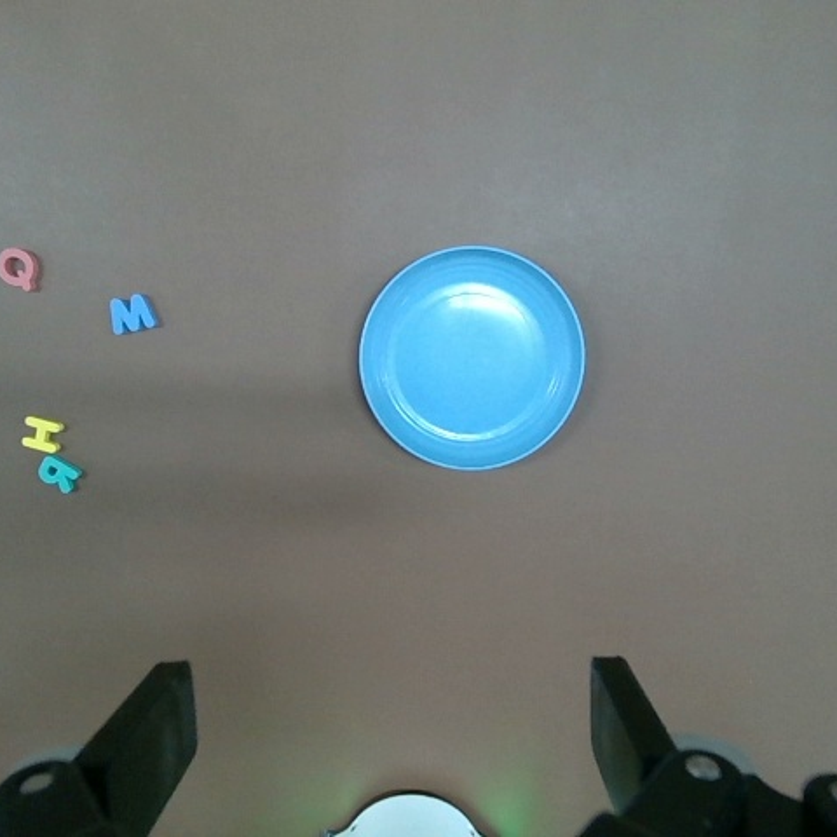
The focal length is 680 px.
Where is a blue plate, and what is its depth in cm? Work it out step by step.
Position in the image: (473, 358)
Edges: (358, 358), (585, 358)
Size in pixels = 585 - 358 = 227 px
Real size ~ 19.8 cm
Depth = focal length * real size / size in pixels = 680 * 19.8 / 227 = 59.3 cm
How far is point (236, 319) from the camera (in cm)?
60.5
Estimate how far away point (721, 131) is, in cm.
57.3
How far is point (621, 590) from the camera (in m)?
0.653
